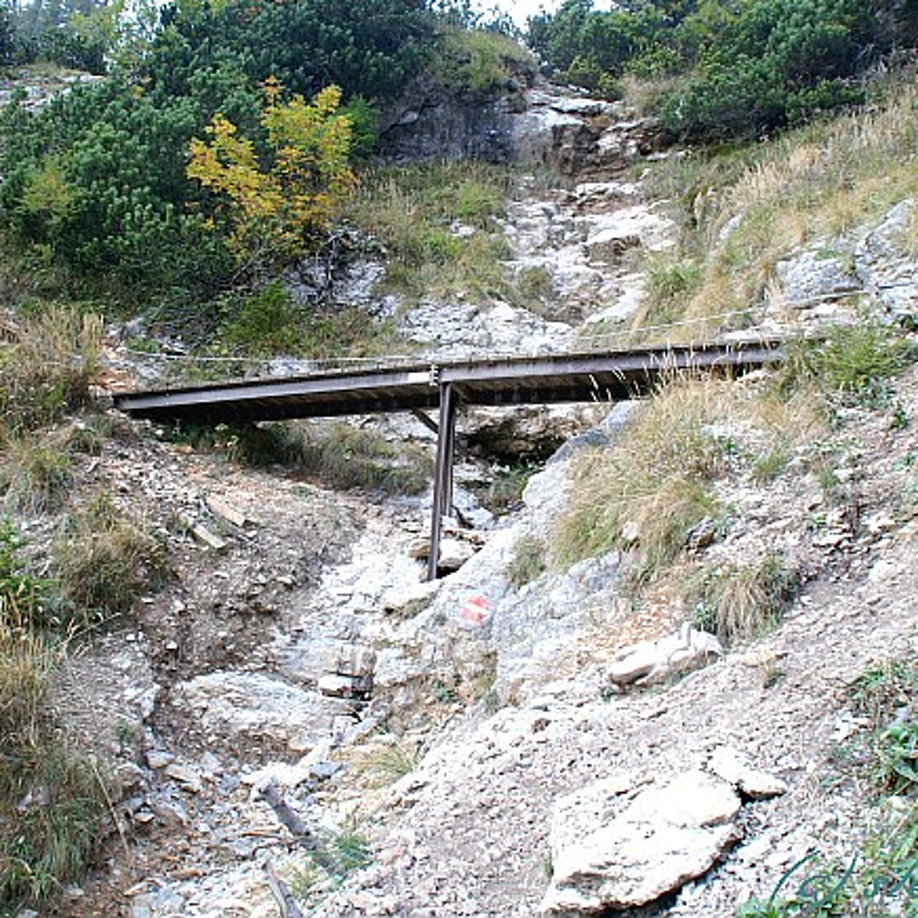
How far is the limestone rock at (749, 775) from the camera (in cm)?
336.4
